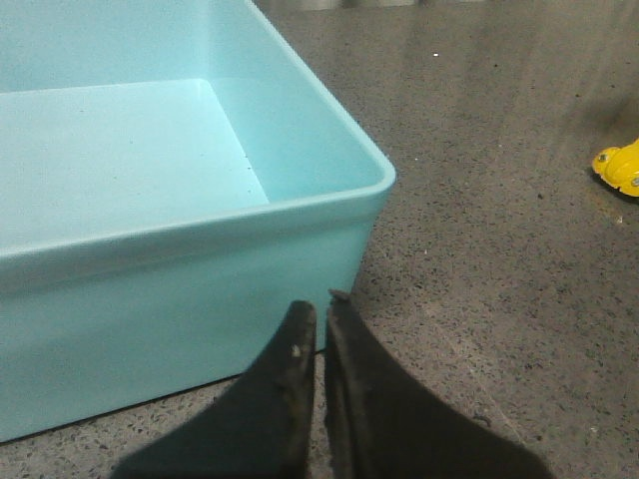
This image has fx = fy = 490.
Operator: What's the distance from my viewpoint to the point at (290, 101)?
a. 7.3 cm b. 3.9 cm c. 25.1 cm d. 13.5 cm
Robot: c
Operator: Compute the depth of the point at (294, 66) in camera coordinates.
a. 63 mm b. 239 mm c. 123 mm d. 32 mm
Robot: b
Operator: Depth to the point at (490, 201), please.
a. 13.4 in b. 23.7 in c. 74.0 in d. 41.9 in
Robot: a
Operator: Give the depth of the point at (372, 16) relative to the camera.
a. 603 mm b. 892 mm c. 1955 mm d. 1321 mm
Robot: a
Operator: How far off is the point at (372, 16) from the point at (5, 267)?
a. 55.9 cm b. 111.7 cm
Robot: a
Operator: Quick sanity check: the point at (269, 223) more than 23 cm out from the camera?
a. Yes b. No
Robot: b
